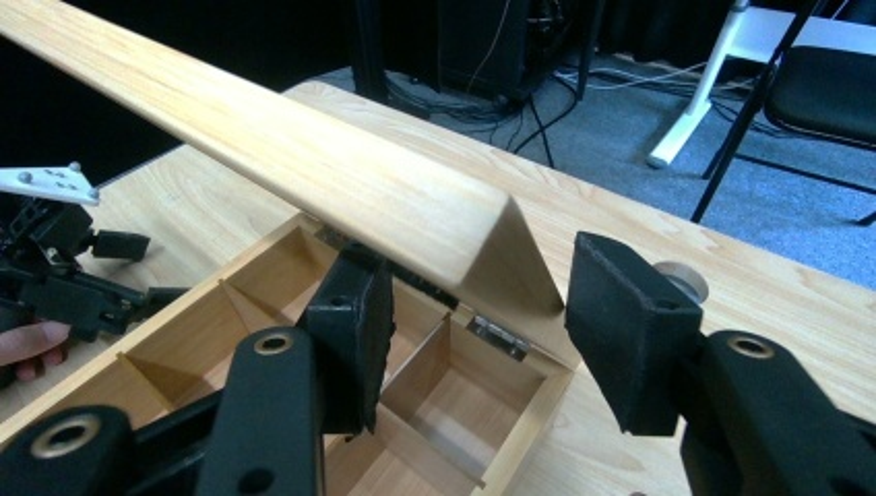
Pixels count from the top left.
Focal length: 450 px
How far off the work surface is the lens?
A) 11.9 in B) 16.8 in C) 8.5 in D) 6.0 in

A

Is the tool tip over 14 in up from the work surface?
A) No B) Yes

A

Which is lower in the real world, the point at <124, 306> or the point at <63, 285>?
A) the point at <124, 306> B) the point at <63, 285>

A

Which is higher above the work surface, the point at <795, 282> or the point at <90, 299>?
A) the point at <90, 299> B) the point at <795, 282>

A

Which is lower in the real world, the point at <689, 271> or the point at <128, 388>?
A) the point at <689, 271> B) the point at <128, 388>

A

